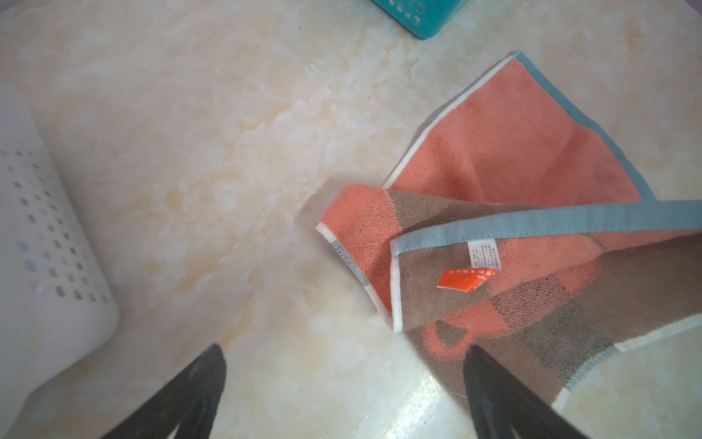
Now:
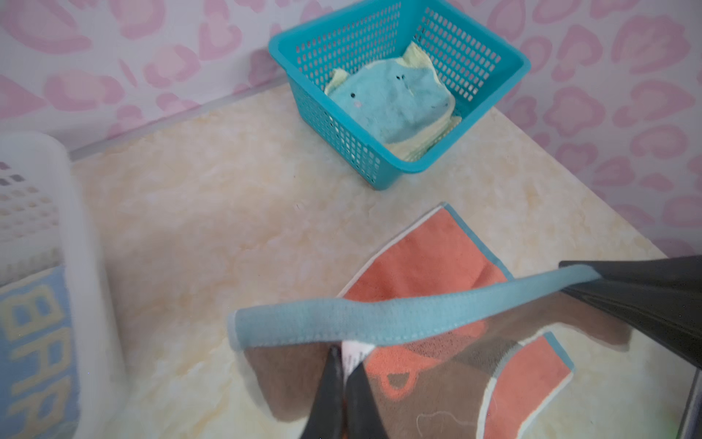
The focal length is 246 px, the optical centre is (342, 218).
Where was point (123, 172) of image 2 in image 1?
[52, 35]
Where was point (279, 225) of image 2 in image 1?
[288, 96]
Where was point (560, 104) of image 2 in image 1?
out of view
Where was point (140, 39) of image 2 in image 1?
out of view
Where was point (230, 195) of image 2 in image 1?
[212, 58]
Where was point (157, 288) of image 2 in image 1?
[134, 187]
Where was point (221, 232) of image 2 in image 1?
[209, 110]
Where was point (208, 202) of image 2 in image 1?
[182, 69]
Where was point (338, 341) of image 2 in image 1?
moved
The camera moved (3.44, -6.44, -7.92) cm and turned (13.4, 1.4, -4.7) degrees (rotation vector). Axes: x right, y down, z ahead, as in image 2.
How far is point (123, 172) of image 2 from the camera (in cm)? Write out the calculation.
Same point in image 1: (52, 35)
Lens distortion: small, but non-square pixels can throw off triangulation
Depth ≈ 32.7 cm
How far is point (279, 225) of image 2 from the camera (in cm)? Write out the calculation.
Same point in image 1: (288, 96)
Lens distortion: small, but non-square pixels can throw off triangulation
Depth ≈ 32.9 cm
